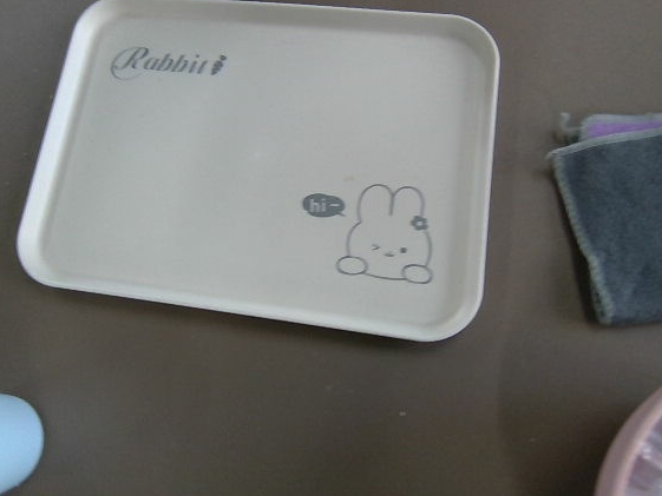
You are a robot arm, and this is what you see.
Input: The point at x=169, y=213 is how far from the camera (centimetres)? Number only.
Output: 37.2
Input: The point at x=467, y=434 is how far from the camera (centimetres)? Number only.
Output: 32.1
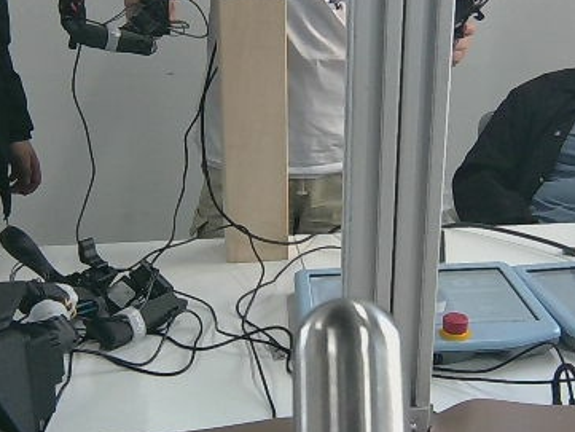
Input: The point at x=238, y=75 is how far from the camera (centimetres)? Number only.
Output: 104.4
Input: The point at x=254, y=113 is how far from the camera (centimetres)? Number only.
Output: 106.4
